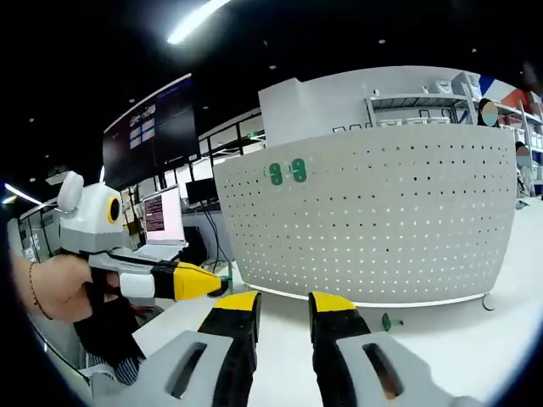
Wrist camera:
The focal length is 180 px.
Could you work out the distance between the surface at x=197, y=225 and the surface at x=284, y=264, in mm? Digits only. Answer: 2531
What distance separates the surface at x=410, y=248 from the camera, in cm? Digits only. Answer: 26.1
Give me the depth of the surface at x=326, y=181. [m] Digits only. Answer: 0.310
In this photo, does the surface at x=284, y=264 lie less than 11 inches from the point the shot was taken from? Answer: no
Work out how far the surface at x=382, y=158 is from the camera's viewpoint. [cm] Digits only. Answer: 25.0
